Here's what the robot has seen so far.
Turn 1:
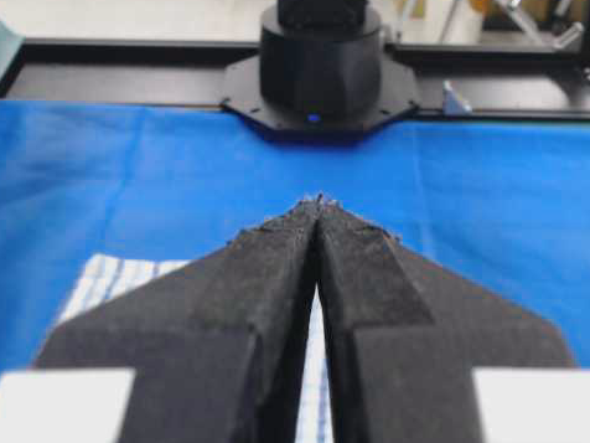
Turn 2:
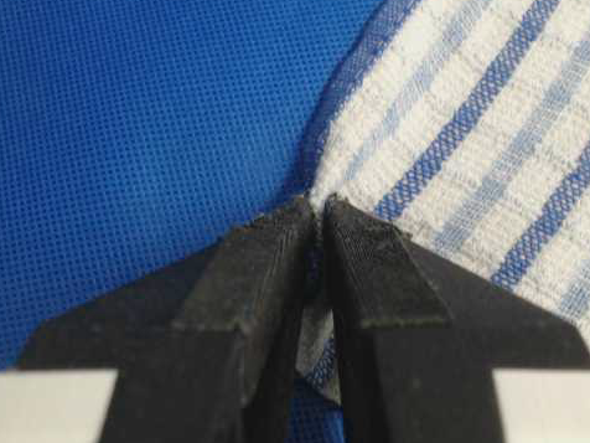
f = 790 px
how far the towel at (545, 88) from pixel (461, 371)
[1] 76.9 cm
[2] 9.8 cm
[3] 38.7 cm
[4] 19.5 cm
2
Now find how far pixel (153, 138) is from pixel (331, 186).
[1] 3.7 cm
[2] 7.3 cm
1
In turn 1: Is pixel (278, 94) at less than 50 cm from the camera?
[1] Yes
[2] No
2
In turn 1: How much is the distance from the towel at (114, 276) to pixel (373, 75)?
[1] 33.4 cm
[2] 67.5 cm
2
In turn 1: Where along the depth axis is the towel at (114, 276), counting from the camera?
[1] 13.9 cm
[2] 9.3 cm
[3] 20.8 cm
1
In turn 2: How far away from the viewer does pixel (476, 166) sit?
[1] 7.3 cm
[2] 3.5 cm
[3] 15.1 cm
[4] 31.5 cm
3
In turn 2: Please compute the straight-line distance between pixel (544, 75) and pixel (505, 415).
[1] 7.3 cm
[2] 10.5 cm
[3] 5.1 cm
2
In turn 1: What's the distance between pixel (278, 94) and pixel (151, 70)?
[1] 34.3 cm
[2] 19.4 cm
2
